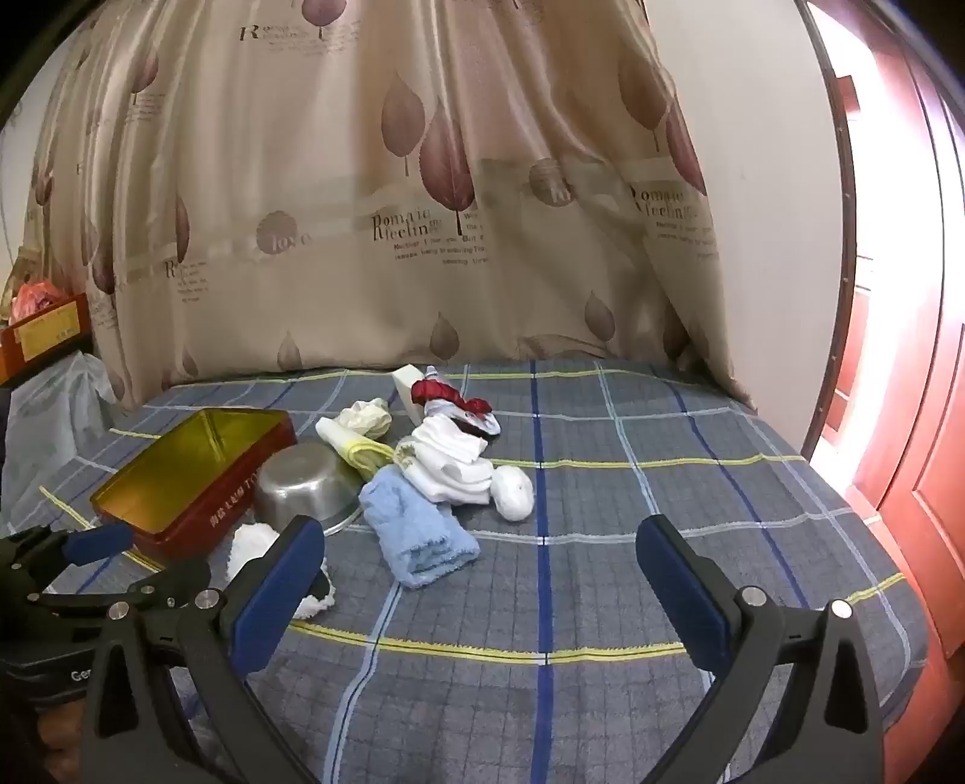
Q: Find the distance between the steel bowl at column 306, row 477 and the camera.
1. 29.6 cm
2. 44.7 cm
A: 1
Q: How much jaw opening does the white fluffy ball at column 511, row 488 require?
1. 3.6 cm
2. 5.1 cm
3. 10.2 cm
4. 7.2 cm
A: 1
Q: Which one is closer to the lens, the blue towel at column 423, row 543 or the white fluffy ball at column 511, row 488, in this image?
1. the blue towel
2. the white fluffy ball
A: 1
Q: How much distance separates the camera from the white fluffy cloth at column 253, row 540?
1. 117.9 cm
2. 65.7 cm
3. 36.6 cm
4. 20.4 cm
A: 4
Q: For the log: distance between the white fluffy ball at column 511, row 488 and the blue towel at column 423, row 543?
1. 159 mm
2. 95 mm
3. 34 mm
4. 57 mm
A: 2
